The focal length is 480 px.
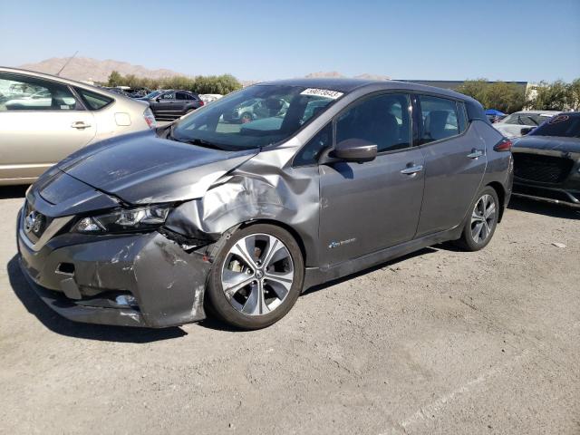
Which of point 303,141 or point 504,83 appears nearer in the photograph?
point 303,141

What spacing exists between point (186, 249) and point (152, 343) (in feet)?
2.16

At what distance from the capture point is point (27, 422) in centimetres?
226

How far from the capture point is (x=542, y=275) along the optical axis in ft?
15.3

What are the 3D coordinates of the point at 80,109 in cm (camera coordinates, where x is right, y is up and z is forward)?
(-260, 134, 599)

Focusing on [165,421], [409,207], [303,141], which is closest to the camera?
[165,421]

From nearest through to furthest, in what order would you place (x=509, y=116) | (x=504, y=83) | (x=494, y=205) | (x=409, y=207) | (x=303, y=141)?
1. (x=303, y=141)
2. (x=409, y=207)
3. (x=494, y=205)
4. (x=509, y=116)
5. (x=504, y=83)

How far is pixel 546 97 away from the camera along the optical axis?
49125 mm

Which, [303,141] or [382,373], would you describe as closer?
[382,373]

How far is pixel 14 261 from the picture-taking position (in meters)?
4.00

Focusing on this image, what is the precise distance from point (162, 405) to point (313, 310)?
1.42 meters

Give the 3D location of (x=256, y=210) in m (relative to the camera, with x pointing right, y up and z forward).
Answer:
(-0.21, 0.04, 3.03)

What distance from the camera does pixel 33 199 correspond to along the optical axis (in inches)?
127

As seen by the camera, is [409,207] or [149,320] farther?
[409,207]

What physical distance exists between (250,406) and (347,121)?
2141mm

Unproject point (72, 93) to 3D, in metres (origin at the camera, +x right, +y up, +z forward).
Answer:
(-2.72, 1.54, 6.02)

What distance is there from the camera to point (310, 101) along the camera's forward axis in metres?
3.72

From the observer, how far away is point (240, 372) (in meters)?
2.76

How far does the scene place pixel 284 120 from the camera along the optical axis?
364 cm

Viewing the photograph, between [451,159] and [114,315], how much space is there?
315 cm

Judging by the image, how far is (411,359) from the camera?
304 cm

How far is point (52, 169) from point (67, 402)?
1.87 metres

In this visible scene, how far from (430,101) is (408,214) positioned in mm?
1120
